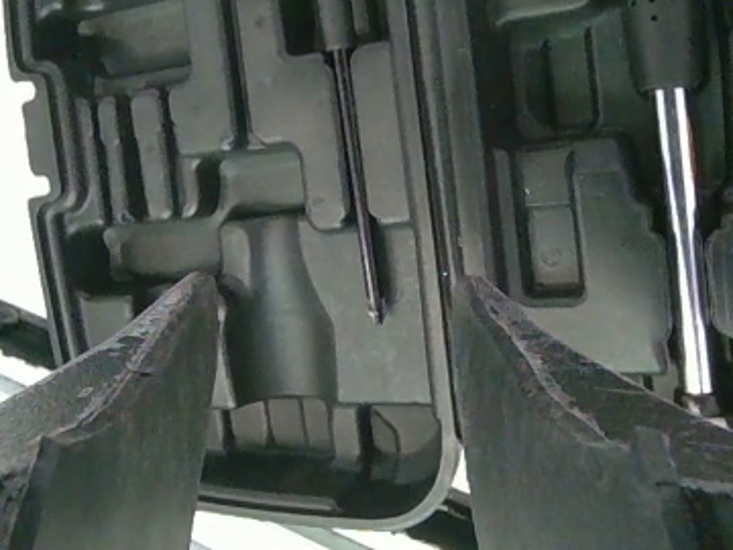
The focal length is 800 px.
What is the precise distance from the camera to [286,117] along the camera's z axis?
0.24m

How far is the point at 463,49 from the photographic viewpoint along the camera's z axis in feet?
0.67

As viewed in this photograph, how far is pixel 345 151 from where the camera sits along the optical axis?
231 mm

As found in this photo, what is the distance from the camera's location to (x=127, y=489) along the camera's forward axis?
0.273ft

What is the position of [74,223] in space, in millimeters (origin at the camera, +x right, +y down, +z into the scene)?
(-103, -18, 277)

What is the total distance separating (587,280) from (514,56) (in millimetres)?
65

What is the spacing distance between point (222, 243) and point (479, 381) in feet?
0.53

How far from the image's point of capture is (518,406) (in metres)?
0.09

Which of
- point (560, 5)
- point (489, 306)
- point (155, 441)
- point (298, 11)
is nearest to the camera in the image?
point (155, 441)

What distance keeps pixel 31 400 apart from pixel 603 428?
6.1cm

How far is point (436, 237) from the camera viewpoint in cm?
21.8

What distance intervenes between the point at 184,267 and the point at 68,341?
0.163ft

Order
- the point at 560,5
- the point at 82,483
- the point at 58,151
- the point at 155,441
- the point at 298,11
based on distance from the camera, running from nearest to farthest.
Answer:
the point at 82,483 < the point at 155,441 < the point at 560,5 < the point at 298,11 < the point at 58,151

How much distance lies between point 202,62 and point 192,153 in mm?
29

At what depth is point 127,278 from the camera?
0.954 feet

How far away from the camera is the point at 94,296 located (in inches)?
11.12

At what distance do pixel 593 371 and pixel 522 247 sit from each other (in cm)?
12.0

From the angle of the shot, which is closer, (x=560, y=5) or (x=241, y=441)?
(x=560, y=5)

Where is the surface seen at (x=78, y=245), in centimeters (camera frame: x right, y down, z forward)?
(-10.4, -1.1, 28.4)

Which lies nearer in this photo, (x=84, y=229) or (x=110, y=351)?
(x=110, y=351)

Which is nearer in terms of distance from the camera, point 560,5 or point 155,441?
point 155,441

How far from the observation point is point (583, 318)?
210 mm

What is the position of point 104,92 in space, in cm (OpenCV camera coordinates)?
(-9.2, -6.4, 27.1)
